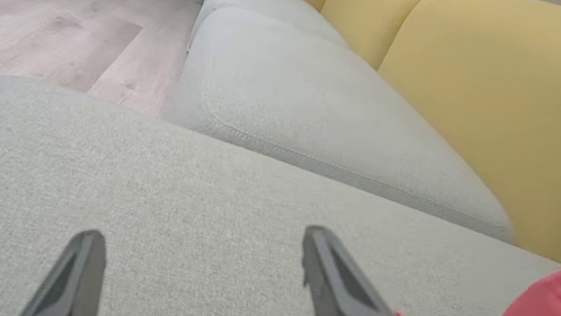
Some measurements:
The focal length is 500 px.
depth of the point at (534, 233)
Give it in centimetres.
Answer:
Around 87.2 centimetres.
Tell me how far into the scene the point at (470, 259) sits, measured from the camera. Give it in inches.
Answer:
Depth: 19.7 inches.
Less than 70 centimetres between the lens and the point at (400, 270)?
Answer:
yes
